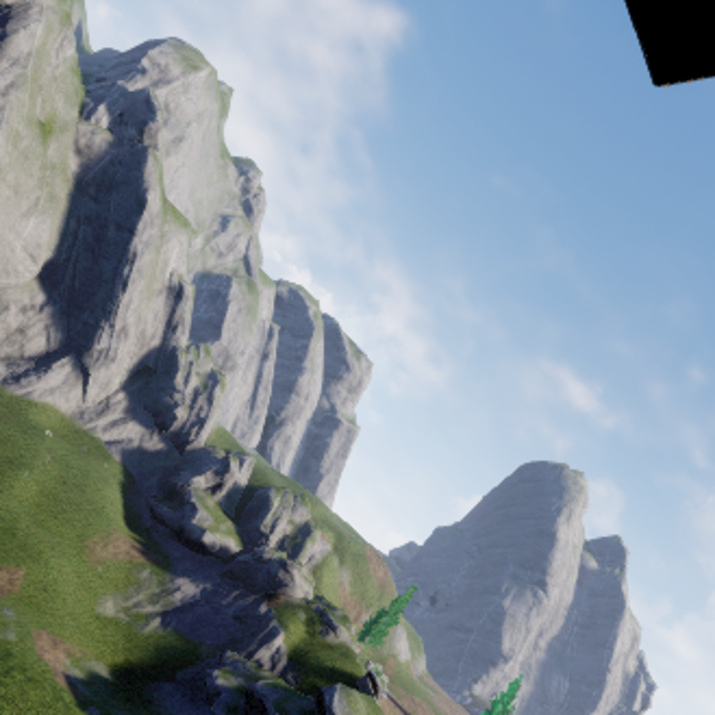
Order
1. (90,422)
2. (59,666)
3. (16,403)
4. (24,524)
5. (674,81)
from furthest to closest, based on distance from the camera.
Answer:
(90,422), (16,403), (24,524), (59,666), (674,81)

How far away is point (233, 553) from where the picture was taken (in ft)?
241

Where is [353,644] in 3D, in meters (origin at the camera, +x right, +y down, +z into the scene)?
(-0.19, 26.80, 64.66)

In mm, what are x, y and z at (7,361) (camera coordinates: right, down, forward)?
(-36351, 579, 76272)

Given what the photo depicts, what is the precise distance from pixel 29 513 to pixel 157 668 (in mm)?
17109

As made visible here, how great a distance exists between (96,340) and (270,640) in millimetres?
39664

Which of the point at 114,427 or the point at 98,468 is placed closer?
the point at 98,468

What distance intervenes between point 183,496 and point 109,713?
34.1 meters

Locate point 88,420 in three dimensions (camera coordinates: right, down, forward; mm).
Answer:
(-28972, 6982, 78277)

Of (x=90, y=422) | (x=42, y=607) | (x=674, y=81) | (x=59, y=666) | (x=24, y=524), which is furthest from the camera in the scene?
(x=90, y=422)

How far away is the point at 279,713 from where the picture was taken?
148 ft

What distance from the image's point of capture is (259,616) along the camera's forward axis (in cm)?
6216

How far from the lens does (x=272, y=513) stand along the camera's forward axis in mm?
78381

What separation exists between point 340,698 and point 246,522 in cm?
3543

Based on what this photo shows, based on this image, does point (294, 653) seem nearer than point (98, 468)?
Yes

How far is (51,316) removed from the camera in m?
80.3

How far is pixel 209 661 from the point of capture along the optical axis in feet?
185

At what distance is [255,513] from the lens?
7911 centimetres

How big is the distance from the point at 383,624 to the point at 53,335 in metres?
48.0

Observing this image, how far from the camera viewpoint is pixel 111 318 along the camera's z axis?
265 ft

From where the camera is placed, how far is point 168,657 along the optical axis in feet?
183

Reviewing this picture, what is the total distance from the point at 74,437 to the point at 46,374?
24.6ft

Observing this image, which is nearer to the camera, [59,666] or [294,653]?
[59,666]
